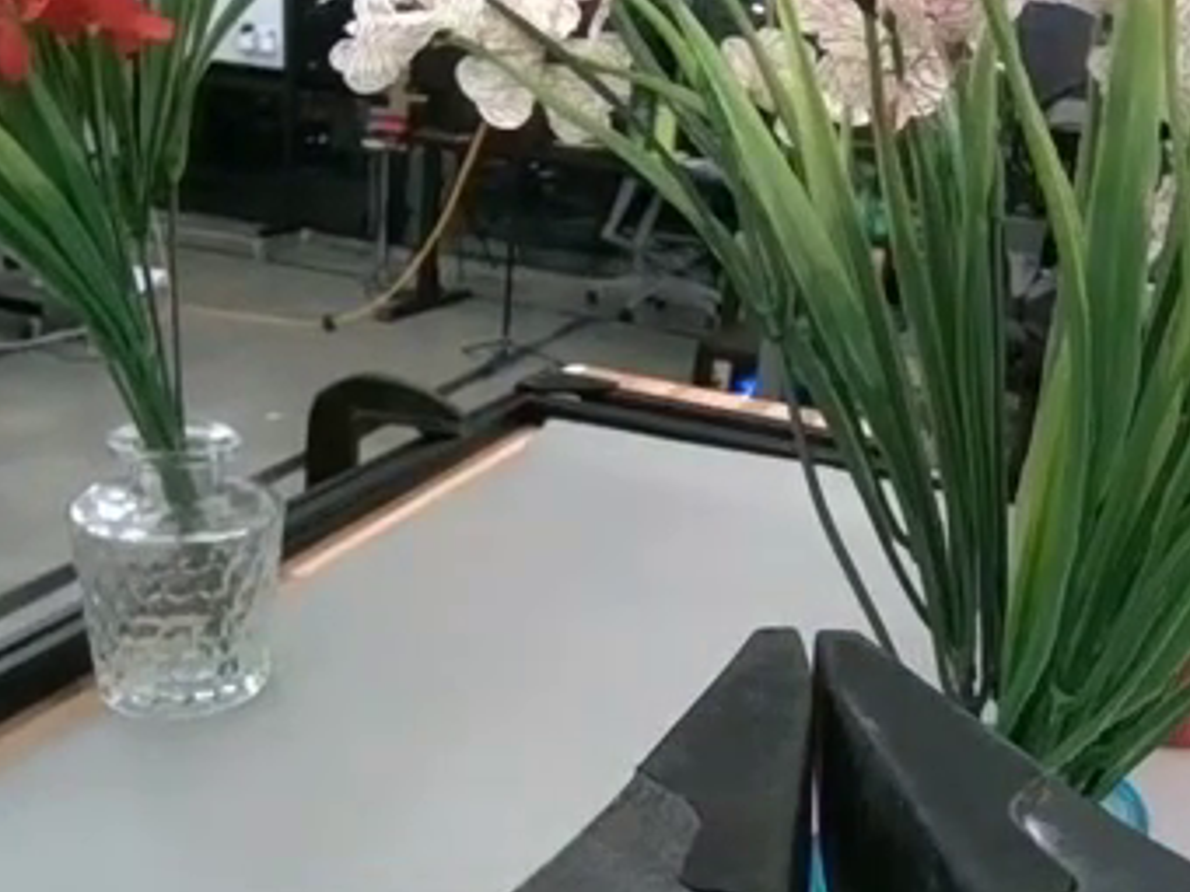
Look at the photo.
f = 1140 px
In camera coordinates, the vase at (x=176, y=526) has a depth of 15.6 inches.
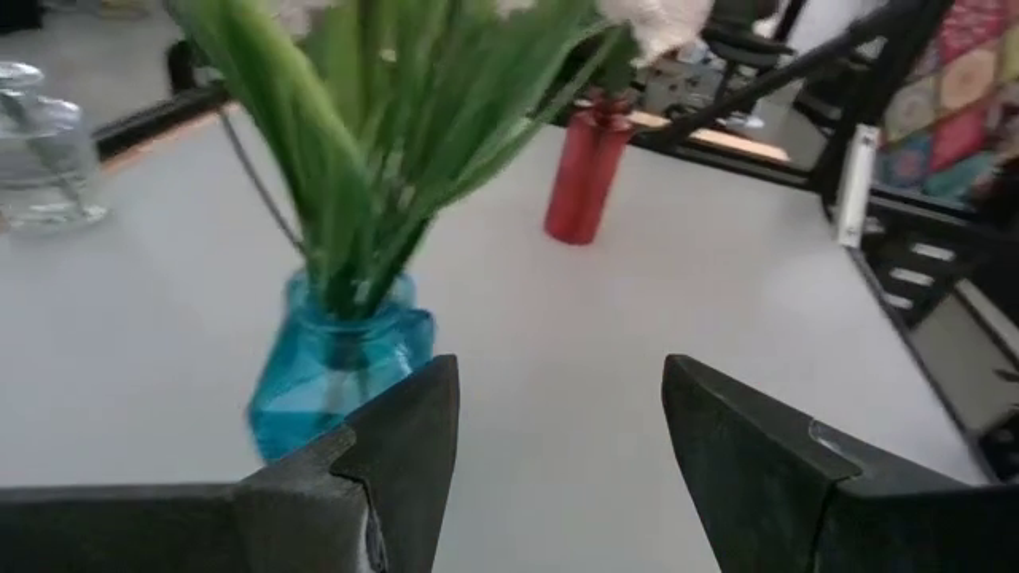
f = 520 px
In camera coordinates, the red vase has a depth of 16.6 inches.
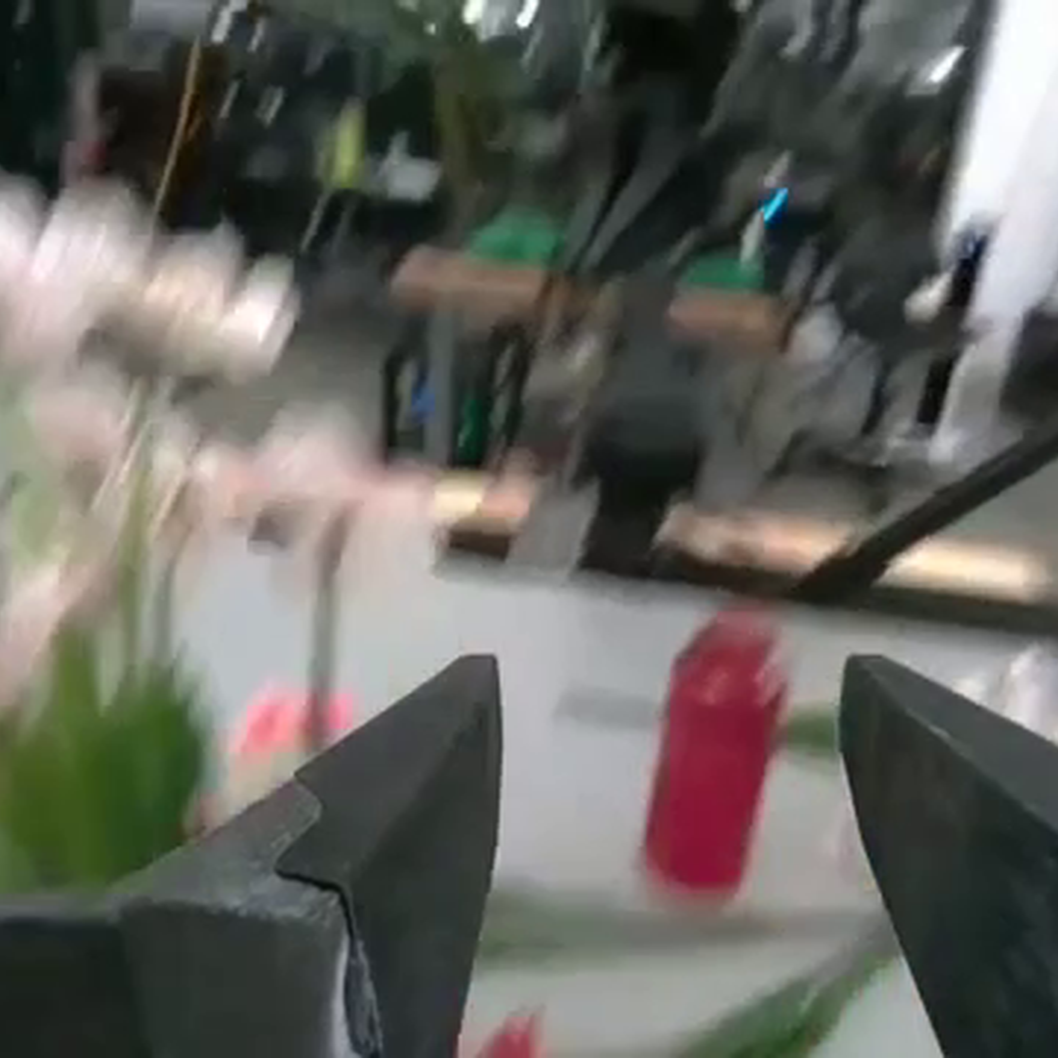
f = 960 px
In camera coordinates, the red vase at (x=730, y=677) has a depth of 16.3 inches.
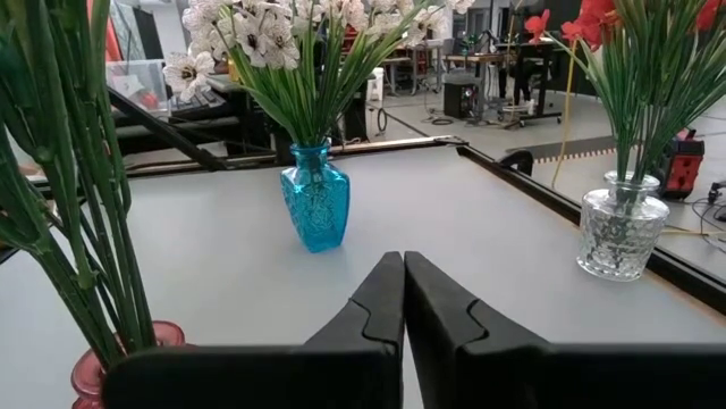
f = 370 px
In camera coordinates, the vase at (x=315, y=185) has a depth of 16.6 inches.
